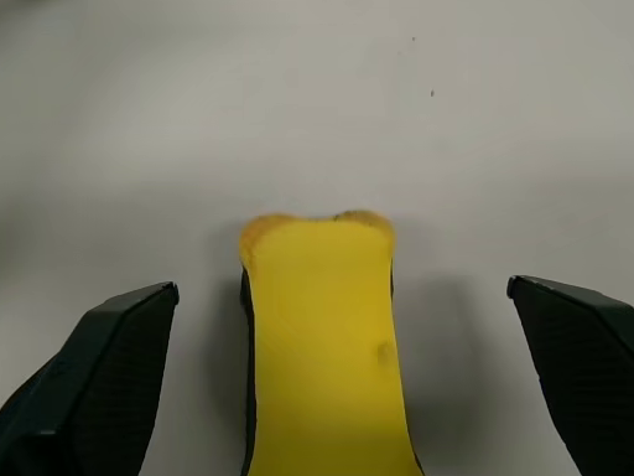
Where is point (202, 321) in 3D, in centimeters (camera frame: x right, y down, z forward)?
(-2.8, 2.0, 11.8)

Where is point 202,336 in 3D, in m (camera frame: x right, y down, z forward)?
(-0.028, 0.024, 0.116)

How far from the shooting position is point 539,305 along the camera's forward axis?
3.72 inches

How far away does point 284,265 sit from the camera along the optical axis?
10.6cm

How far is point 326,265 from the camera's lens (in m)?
0.107

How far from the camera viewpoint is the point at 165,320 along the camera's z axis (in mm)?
90

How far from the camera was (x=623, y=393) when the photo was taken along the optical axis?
6.9 centimetres

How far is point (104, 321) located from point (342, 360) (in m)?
0.047

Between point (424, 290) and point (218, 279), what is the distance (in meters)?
0.052

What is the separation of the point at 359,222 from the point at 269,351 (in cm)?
3.6

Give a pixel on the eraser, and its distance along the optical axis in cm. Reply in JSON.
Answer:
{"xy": [330, 368], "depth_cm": 9.8}

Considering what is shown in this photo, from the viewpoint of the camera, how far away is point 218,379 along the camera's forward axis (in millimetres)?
112

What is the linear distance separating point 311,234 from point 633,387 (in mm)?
65

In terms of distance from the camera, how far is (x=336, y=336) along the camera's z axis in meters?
0.101

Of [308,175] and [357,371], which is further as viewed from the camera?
[308,175]

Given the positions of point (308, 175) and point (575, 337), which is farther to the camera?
point (308, 175)

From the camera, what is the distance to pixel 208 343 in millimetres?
116
